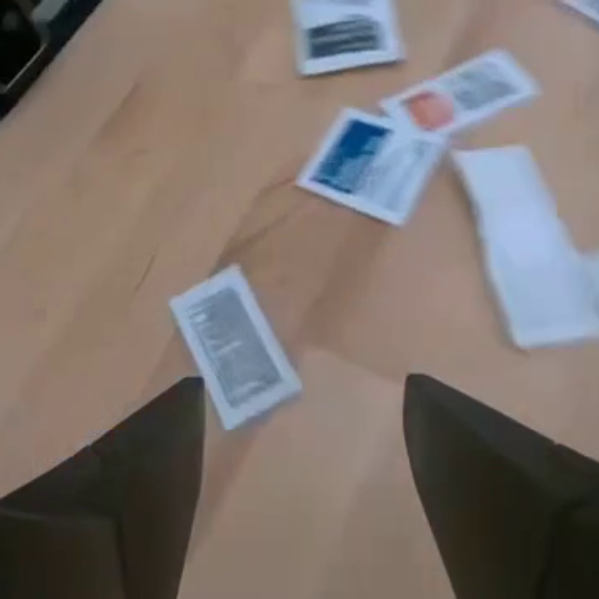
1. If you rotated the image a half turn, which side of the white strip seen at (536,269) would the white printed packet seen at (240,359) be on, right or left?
Right.
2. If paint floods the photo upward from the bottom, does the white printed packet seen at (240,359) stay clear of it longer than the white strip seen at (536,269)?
No.
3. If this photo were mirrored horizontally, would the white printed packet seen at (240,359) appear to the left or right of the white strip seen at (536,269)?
Right.
